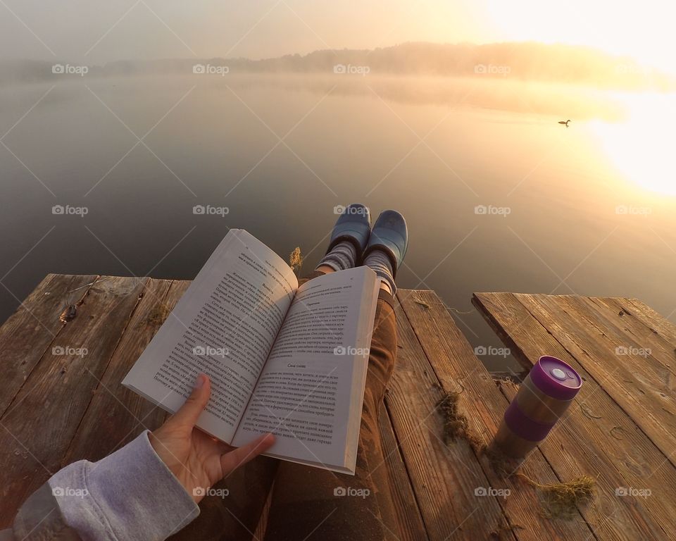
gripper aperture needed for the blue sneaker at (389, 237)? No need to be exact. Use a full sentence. The blue sneaker at (389, 237) has a width of 115mm.
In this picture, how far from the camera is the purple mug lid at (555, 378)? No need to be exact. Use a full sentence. The purple mug lid at (555, 378) is at a depth of 524mm.
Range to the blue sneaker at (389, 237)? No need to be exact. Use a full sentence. The depth of the blue sneaker at (389, 237) is 1164mm.
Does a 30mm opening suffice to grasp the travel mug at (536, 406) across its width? No.
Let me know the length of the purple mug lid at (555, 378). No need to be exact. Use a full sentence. Along its longest axis, the purple mug lid at (555, 378) measures 66mm.
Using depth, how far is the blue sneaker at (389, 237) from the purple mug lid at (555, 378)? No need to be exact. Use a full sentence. A string stretched from the blue sneaker at (389, 237) to the purple mug lid at (555, 378) would measure 694mm.
